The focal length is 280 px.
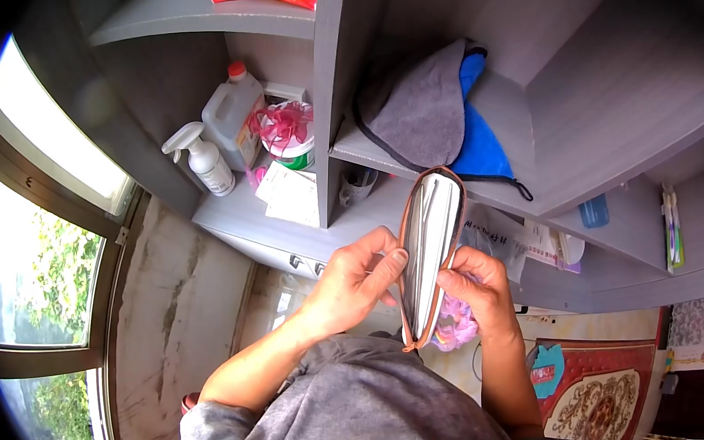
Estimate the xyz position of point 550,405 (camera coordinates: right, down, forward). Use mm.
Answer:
(1169, 1165, 1058)

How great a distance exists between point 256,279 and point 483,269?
1175mm

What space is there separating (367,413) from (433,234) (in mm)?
201

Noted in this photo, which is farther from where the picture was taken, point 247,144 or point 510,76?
point 247,144

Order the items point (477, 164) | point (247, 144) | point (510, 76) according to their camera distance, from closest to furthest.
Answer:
point (477, 164) < point (510, 76) < point (247, 144)

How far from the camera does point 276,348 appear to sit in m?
0.25

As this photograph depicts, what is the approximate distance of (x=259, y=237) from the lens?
1.938 feet

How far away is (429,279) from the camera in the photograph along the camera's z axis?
28.1 centimetres

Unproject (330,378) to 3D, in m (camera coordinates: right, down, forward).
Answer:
(-0.029, 0.172, 0.265)

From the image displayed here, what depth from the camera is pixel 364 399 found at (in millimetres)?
237

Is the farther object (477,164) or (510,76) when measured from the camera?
(510,76)

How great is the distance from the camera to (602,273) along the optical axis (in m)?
0.60

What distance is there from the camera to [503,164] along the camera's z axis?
28.9cm

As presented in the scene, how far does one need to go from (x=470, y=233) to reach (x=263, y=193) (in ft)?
1.56

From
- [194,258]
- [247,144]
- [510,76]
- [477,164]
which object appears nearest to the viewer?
[477,164]

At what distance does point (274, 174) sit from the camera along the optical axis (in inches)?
23.43

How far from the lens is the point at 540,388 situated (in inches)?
31.00

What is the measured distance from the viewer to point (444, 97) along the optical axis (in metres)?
0.26

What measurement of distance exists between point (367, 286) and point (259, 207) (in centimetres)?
42.3

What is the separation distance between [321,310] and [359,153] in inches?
6.57

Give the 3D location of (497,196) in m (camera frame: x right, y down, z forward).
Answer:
(0.173, -0.029, 0.297)

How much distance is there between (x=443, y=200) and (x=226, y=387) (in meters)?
0.33

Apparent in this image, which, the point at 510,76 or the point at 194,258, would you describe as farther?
the point at 194,258
